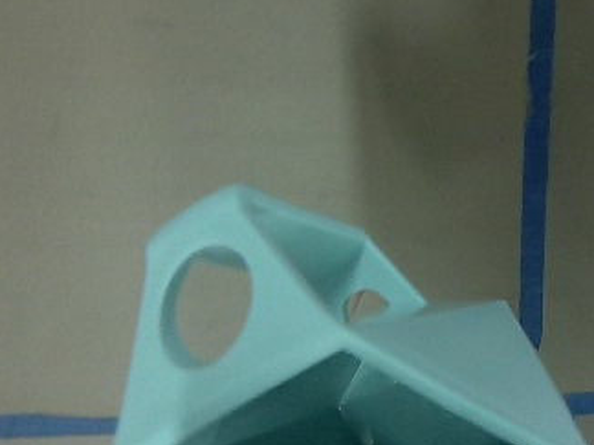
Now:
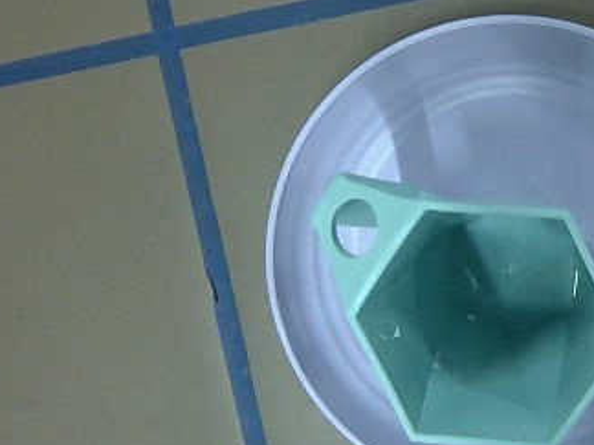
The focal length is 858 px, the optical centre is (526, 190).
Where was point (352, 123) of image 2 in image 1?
out of view
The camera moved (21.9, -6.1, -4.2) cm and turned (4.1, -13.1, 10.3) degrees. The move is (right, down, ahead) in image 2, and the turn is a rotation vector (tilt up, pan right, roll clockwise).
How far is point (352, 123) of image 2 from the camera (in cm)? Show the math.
Same point in image 1: out of view, so can't triangulate
Depth ≈ 36.0 cm
